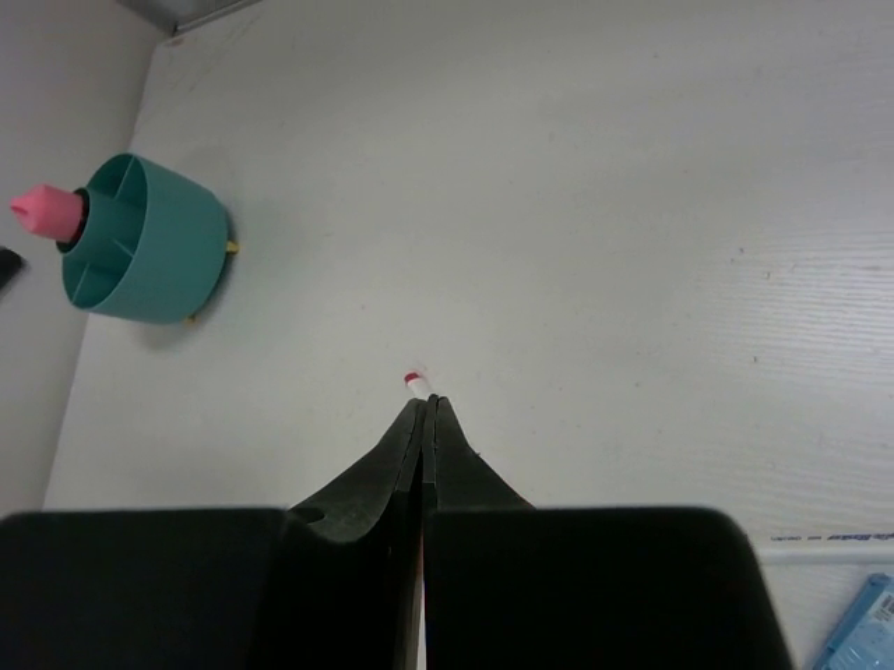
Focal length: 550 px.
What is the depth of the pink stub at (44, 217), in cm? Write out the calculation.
True span: about 4.1 cm
Endpoints: (39, 235), (53, 187)
Span in the image = sqrt((53 - 39)^2 + (235 - 187)^2) = 50 px
Depth = focal length * true span / span in the image = 550 * 4.1 / 50 = 45.1 cm
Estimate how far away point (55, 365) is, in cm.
66.9
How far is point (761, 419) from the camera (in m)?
0.273
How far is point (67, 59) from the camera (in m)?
0.662
